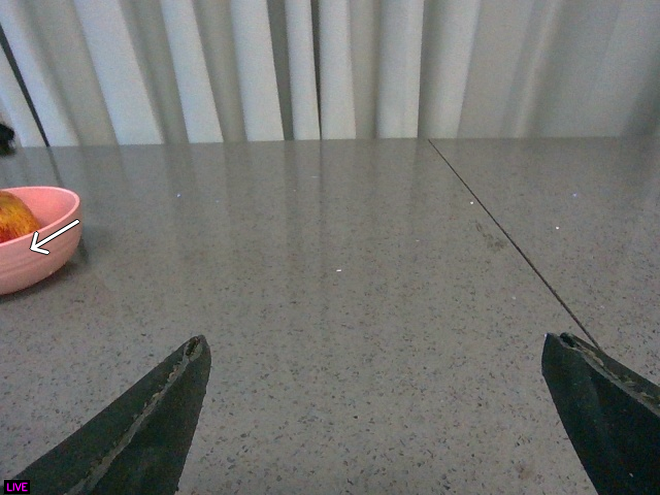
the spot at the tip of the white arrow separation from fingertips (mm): 300
